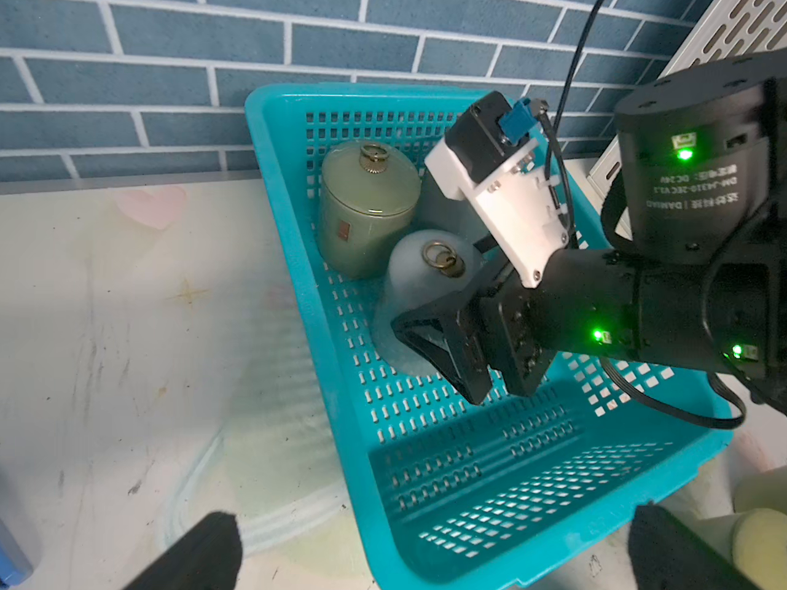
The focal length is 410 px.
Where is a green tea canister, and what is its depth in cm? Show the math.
Pixel: (364, 219)
Edge pixels: (366, 277), (372, 142)
Apparent span = sqrt((372 - 366)**2 + (277 - 142)**2) = 135 px
Actual span ~ 11.1 cm
Distance = focal length * actual span / apparent span = 410 * 11.1 / 135 = 33.7 cm
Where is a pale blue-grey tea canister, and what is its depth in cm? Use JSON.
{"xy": [419, 276], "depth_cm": 28.5}
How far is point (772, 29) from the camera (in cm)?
38.2
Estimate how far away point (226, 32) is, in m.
0.332
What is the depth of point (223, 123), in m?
0.393
